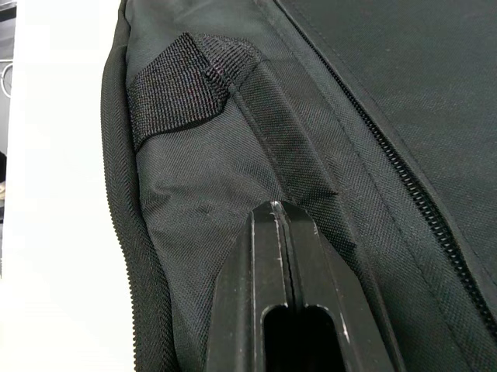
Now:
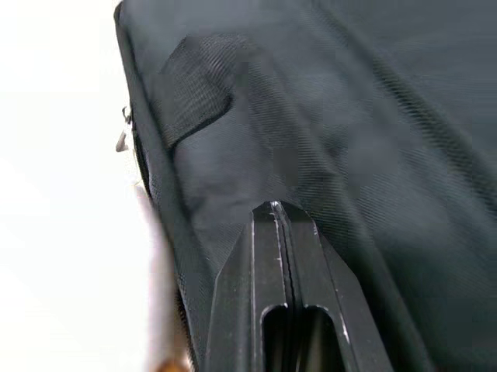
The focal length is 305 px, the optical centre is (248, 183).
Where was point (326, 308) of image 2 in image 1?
on the gripper
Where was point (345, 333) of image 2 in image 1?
on the gripper
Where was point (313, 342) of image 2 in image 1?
on the gripper
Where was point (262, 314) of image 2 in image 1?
on the gripper
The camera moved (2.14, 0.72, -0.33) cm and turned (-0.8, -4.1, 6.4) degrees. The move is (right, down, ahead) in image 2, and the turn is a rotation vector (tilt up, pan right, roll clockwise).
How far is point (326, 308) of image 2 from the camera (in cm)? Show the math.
Same point in image 1: it moves with the camera, so can't triangulate
Depth ≈ 5.8 cm
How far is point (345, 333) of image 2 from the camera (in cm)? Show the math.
Same point in image 1: it moves with the camera, so can't triangulate
Depth ≈ 5.5 cm
